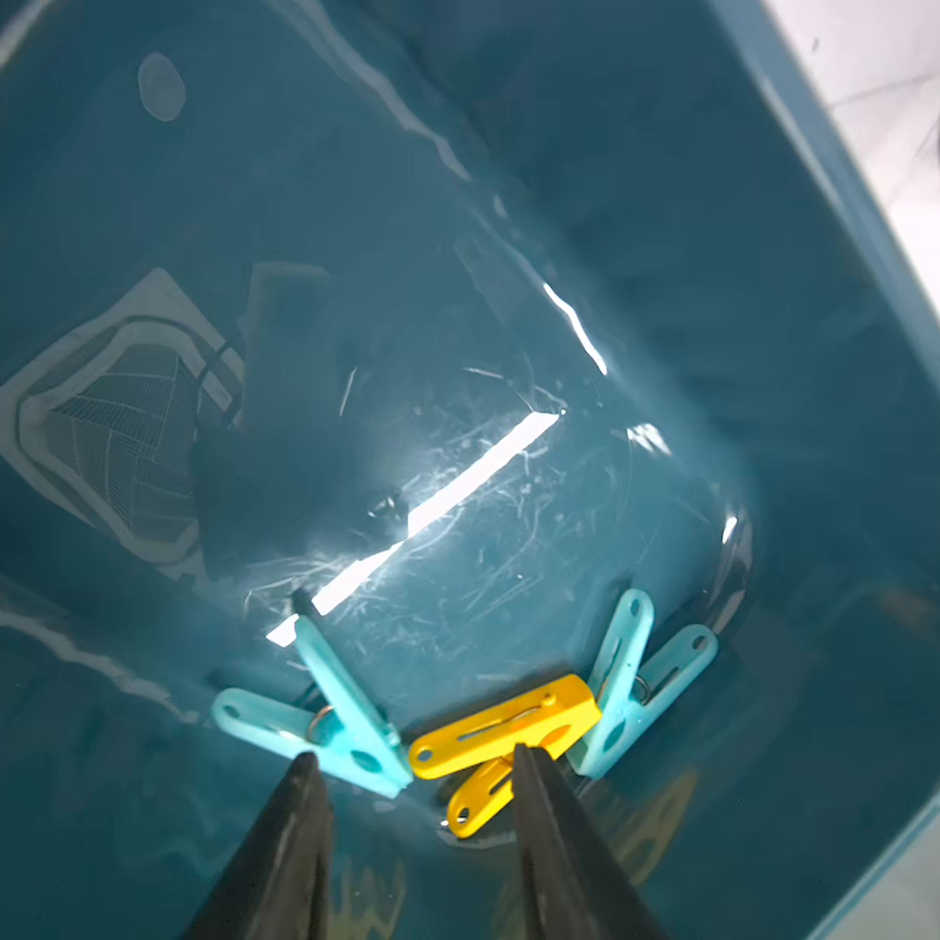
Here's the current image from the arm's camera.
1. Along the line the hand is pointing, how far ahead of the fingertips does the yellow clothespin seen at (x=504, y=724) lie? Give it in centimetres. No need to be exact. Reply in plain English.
The fingertips would draw even with the yellow clothespin seen at (x=504, y=724) after a forward move of 5 cm.
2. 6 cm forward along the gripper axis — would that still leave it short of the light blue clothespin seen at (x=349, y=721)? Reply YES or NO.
NO
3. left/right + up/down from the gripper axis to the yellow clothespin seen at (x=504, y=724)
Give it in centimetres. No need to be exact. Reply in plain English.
The sideways and vertical offset from the gripper's axis to the yellow clothespin seen at (x=504, y=724) is 3 cm right and 5 cm down.
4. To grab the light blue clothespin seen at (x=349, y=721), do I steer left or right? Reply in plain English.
To line up with the light blue clothespin seen at (x=349, y=721), the gripper must shift left.
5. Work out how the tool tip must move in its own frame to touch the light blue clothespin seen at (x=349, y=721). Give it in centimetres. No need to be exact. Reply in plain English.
The fingertips will meet the light blue clothespin seen at (x=349, y=721) after a gripper-frame move of 2 cm left, 3 cm down and 4 cm forward.
